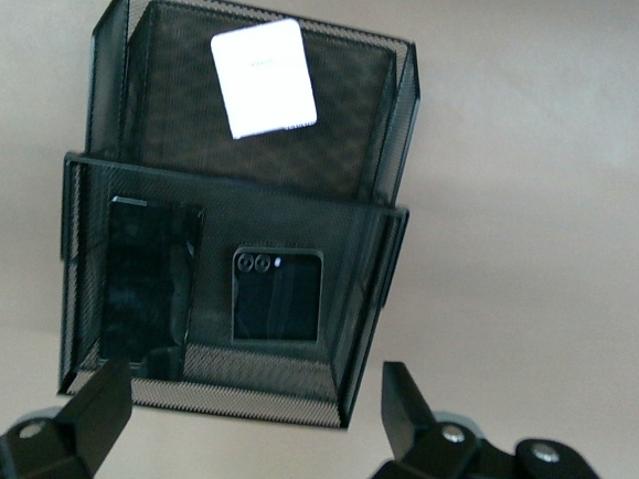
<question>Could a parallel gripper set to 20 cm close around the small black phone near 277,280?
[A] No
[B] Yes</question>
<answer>B</answer>
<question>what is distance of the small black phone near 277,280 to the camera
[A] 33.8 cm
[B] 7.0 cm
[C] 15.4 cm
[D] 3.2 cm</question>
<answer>A</answer>
